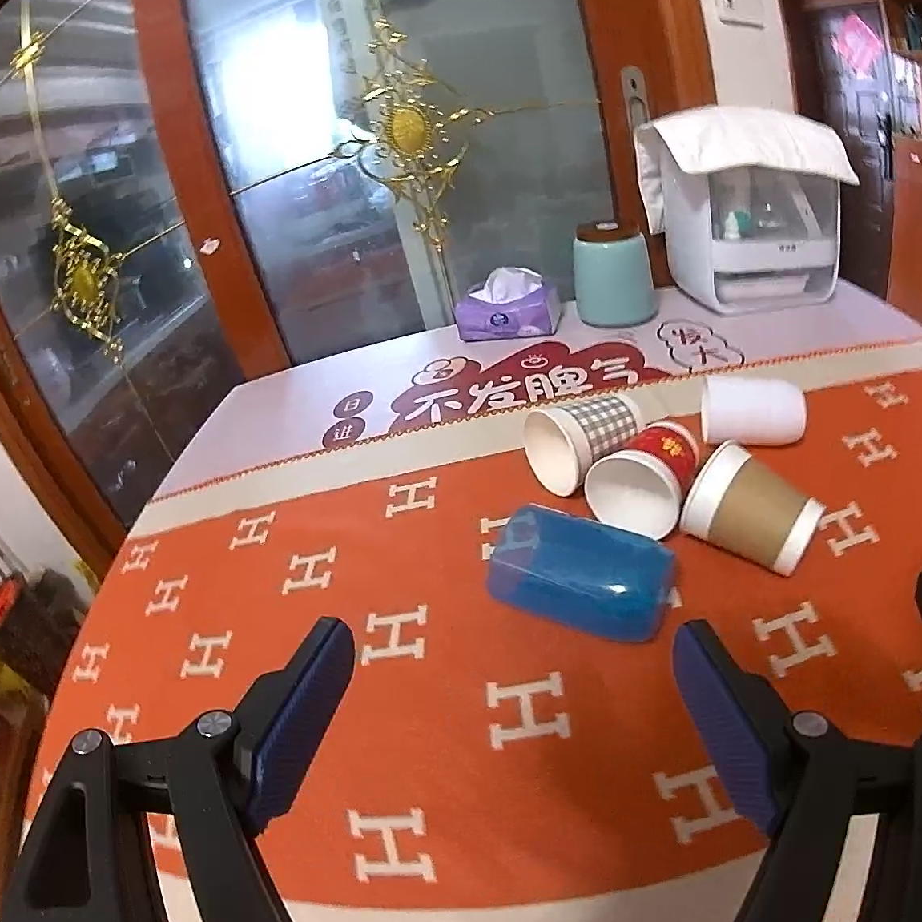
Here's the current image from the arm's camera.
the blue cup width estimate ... 68 millimeters
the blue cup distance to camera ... 290 millimeters
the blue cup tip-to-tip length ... 116 millimeters
